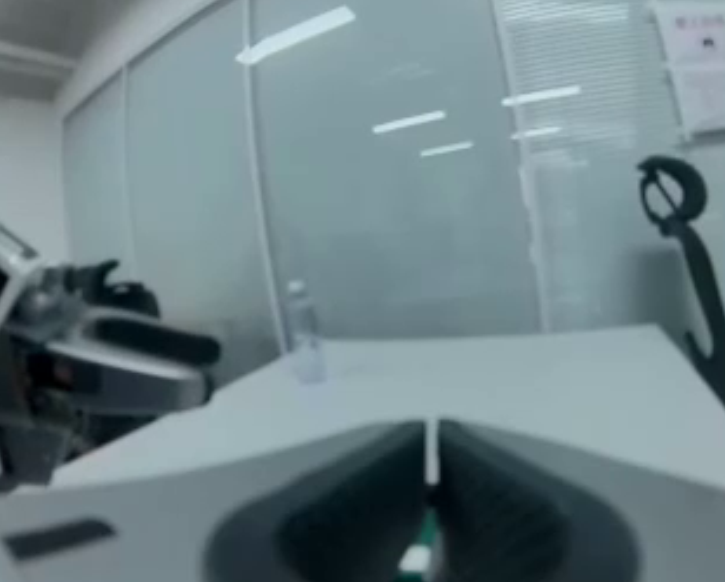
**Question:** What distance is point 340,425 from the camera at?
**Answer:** approx. 61.4 cm

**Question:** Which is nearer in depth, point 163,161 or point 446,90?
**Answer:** point 446,90

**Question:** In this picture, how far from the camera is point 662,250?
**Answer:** approx. 84.2 cm

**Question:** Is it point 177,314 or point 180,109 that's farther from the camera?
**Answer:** point 177,314

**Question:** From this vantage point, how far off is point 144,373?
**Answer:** approx. 17.9 cm

